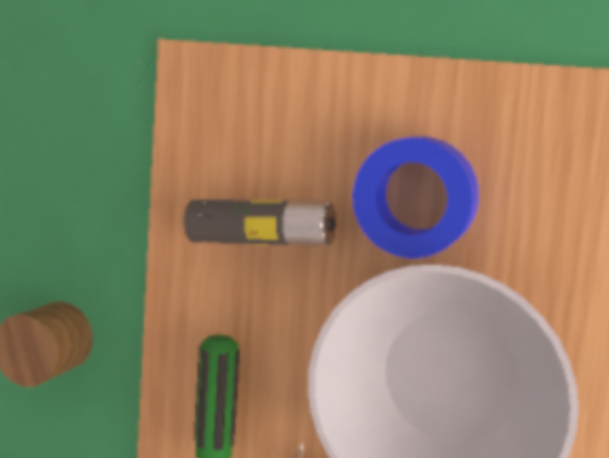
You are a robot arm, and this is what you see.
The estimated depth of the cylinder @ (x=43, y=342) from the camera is 45.6cm.
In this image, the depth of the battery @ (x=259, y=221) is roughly 42.0cm.
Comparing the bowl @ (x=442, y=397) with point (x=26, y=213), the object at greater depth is point (x=26, y=213).
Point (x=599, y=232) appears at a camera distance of 39.0cm.
